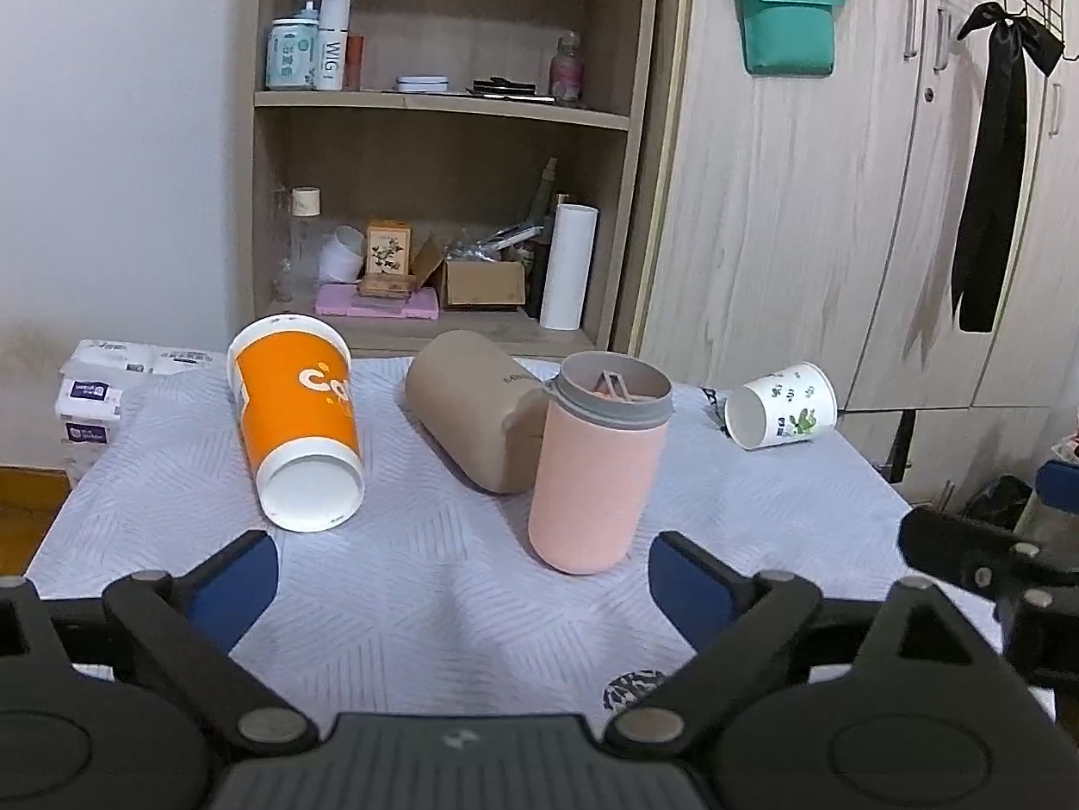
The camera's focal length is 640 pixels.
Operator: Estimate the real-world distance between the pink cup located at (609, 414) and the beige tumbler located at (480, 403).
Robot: The real-world distance between the pink cup located at (609, 414) and the beige tumbler located at (480, 403) is approximately 10.8 centimetres.
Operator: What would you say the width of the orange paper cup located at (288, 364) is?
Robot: Side to side, the width of the orange paper cup located at (288, 364) is about 6.7 centimetres.
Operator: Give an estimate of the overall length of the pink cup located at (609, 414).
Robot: The longest measurement of the pink cup located at (609, 414) is around 12.0 centimetres.
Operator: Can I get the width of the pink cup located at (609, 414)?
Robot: Edge to edge, the pink cup located at (609, 414) spans 6.0 centimetres.
